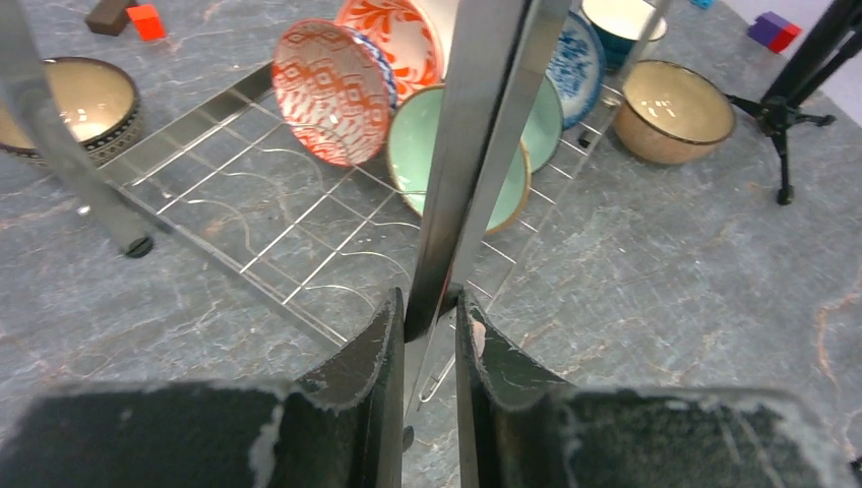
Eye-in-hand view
Question: Which half of a mirrored copy of this photo contains the tan bowl at pixel (680, 122), right or left?
[A] right [B] left
Answer: B

Question: Which image direction, left or right, takes a centred tool away from the tan bowl at pixel (680, 122)?
[A] left [B] right
Answer: A

